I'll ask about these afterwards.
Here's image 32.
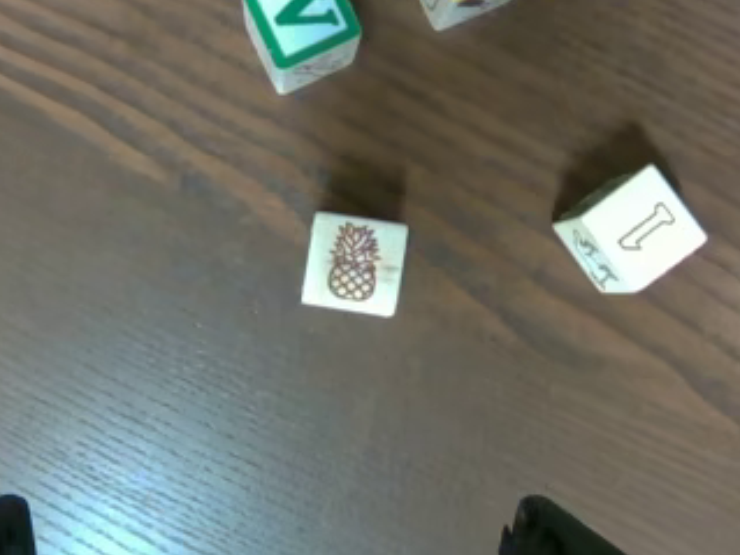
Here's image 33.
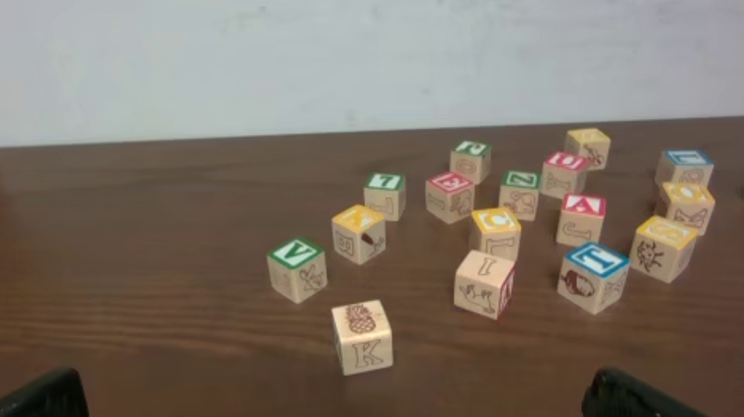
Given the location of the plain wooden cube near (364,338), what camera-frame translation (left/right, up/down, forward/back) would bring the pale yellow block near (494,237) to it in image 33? left by 9.8 centimeters / down by 5.3 centimeters / back by 7.7 centimeters
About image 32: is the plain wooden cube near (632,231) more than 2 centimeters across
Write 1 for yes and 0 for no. 1
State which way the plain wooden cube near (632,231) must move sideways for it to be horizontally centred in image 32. left
